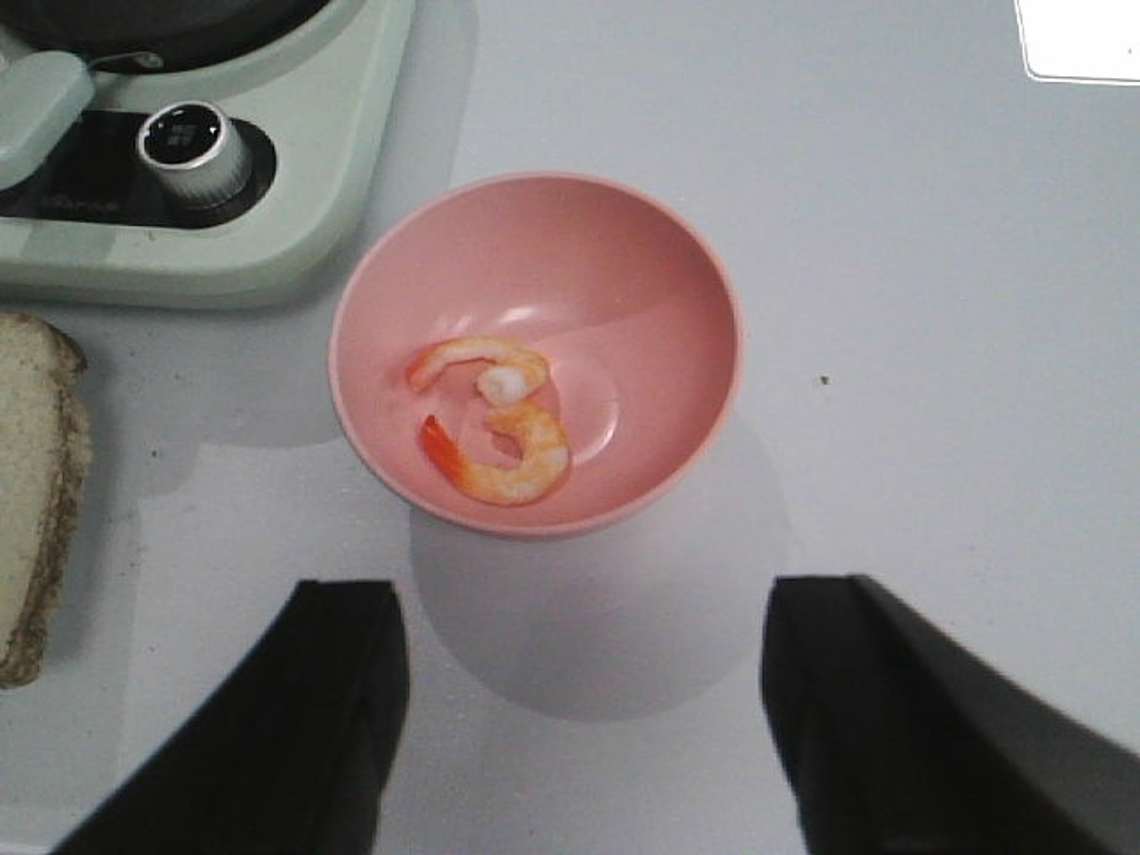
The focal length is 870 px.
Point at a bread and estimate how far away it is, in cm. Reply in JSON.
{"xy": [45, 431], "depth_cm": 31.1}
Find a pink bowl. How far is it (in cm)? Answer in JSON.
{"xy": [572, 266], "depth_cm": 33.6}
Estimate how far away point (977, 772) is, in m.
0.077
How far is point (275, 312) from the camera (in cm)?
36.6
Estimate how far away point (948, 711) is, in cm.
8.2
